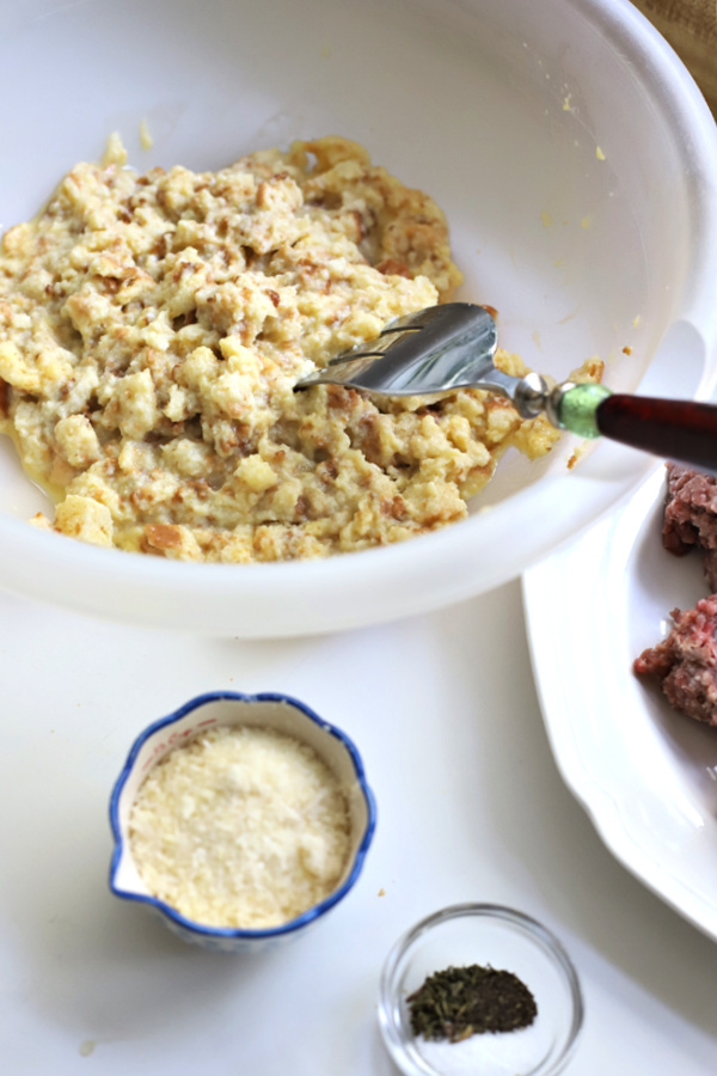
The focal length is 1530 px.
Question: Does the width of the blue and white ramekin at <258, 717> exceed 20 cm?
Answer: no

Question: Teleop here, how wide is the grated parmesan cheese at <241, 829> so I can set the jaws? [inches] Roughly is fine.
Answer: 3 in

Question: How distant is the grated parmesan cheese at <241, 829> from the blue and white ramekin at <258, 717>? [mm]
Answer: 44 mm

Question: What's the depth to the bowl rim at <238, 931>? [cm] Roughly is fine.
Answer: 48 cm

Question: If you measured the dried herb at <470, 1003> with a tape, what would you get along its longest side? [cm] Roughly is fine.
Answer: 4 cm

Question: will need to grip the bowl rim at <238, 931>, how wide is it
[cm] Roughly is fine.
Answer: 8 cm

